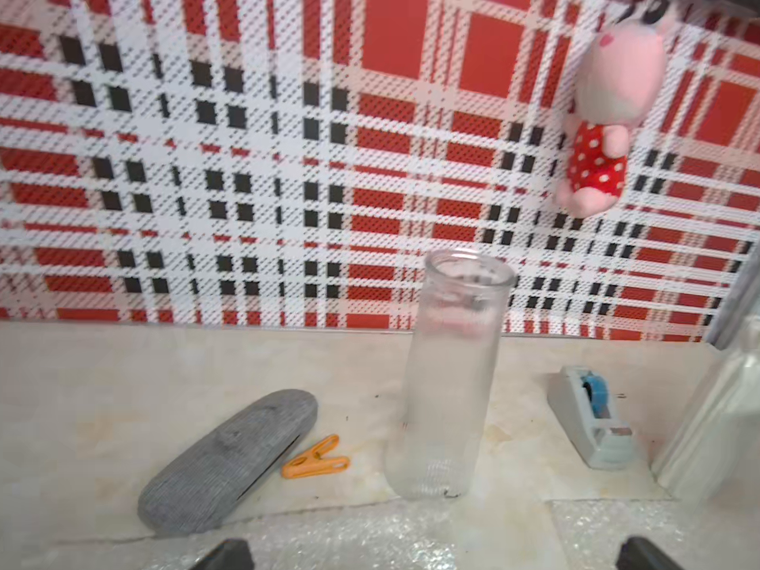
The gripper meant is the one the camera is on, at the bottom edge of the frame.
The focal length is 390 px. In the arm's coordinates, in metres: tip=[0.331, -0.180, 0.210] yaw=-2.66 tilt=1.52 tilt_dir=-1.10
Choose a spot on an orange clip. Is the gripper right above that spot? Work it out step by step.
Orange clip: pixel (309, 465)
Where the gripper would land: below the picture
Gap right in the picture ~ -0.077 m
Gap up in the picture ~ 0.194 m
Picture right, in the arm's axes = (cos(yaw), sin(yaw)) = (cos(-2.66), sin(-2.66)) = (-0.886, -0.463)
Picture up, in the arm's axes = (-sin(yaw), cos(yaw)) = (0.463, -0.886)
Move = gap right * picture right + gap up * picture up = -0.077 * (-0.886, -0.463) + 0.194 * (0.463, -0.886) = (0.158, -0.136) m
New position = tip + move = (0.331, -0.180) + (0.158, -0.136) = (0.489, -0.316) m
Distance to move = sqrt(0.158**2 + (-0.136)**2) = 0.208 m
Lined up (within 0.02 m)? 0.208 >= 0.02, so no
